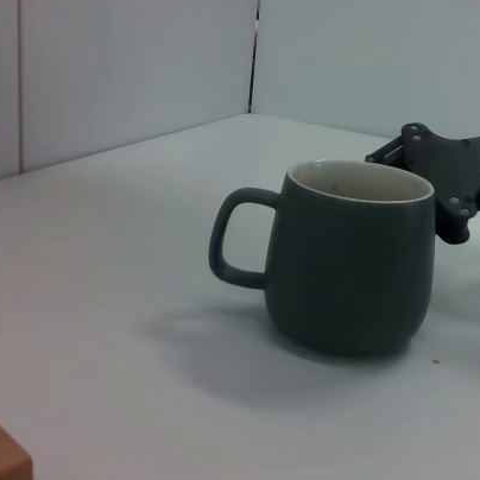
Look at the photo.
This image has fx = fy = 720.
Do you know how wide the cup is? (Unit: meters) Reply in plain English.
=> 0.124 meters, roughly.
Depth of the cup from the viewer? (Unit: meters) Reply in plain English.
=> 0.360 meters or so.
